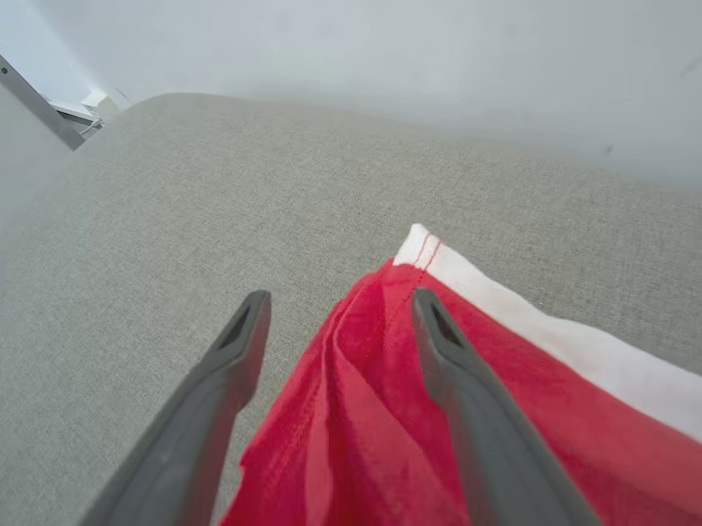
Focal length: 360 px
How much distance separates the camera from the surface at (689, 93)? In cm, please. 29.2
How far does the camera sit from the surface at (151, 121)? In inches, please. 15.7
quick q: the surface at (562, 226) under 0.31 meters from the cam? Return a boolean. True
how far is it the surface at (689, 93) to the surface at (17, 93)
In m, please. 1.246
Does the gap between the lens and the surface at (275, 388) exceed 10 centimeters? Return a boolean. True
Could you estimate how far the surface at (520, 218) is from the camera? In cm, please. 22.2
